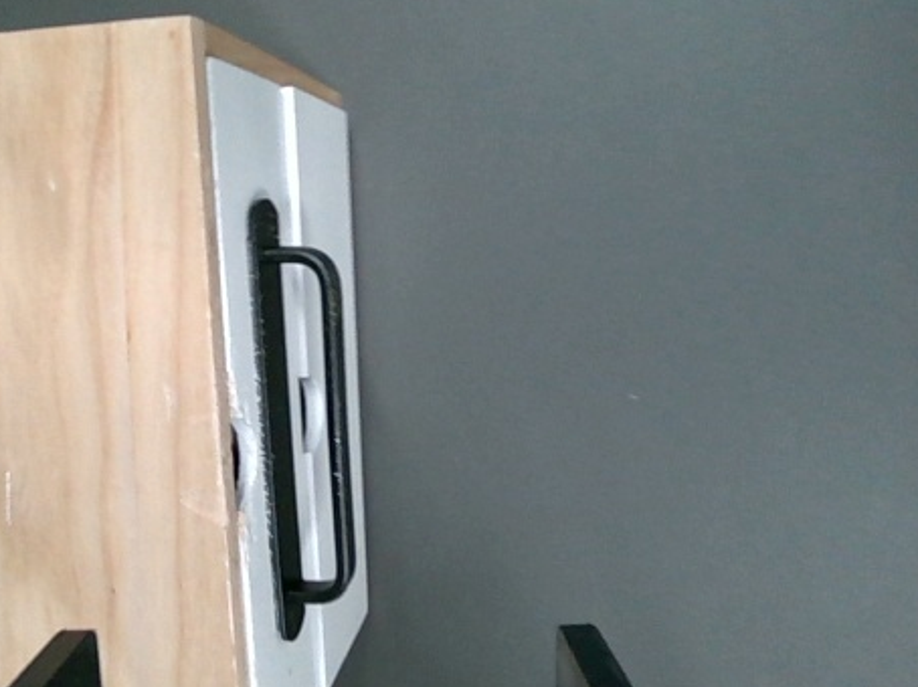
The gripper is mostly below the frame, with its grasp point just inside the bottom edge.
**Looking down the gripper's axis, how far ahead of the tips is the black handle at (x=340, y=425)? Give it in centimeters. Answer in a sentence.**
The black handle at (x=340, y=425) is 20.2 centimetres ahead.

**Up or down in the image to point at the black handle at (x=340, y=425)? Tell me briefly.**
Up, in the camera frame.

